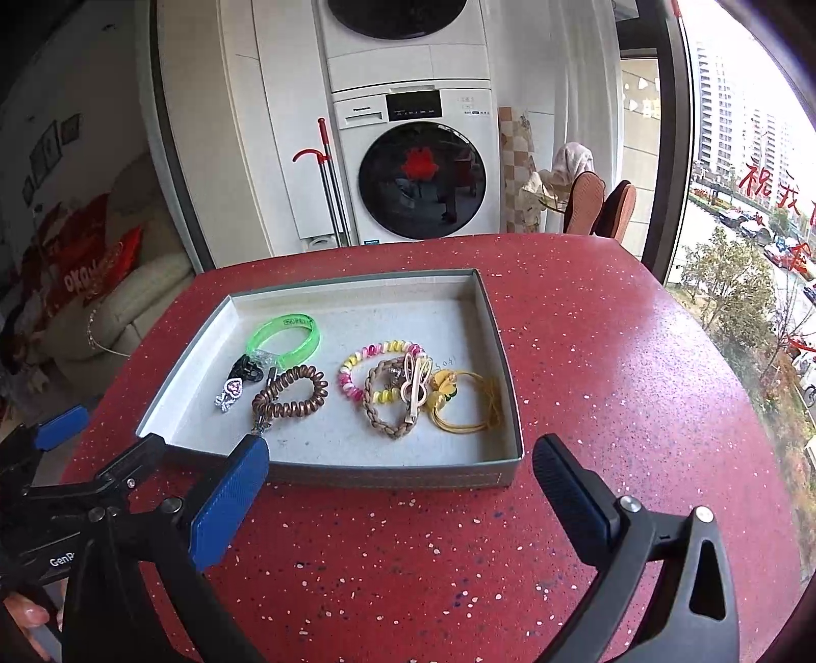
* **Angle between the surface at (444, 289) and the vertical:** 11°
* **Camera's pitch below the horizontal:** 39°
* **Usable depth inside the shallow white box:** 32 mm
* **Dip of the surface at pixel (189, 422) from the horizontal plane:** 1°
